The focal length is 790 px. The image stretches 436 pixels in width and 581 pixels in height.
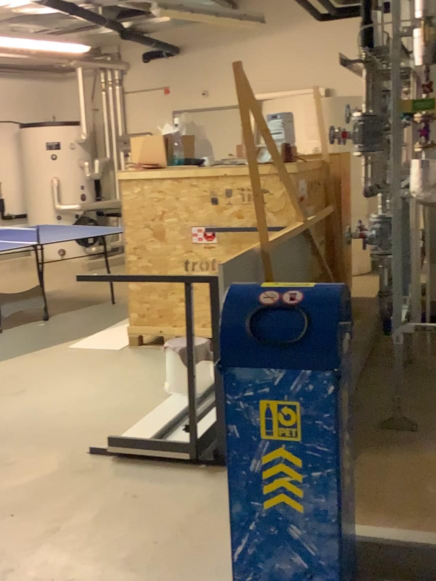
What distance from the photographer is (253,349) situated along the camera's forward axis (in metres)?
2.47

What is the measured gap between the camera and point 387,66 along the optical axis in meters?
3.88

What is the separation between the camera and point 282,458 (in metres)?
2.50

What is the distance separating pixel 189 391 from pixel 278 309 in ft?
6.42

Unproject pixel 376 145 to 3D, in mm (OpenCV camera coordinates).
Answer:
(812, -747, 4044)

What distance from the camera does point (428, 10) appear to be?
357 centimetres

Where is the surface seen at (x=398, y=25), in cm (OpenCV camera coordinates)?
(85, -125, 371)

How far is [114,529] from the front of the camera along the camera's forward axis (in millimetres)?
3231

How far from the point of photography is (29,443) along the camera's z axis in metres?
4.19

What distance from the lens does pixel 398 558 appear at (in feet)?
9.37

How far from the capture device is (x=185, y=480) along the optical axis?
370 centimetres

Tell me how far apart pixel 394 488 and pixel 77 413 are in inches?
77.4

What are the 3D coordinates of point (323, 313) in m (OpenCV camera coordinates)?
(0.32, 0.07, 2.43)

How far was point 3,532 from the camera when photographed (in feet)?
10.6
